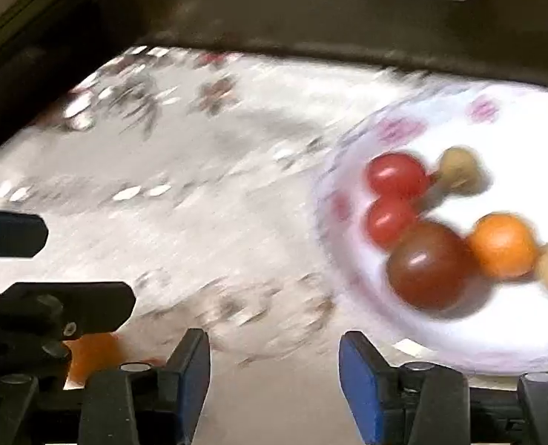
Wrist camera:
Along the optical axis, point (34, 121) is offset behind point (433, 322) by 6.7 in.
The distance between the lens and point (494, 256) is 9.1 in.
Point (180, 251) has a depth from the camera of 12.0 in.
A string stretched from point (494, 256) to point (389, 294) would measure 2.0 in.
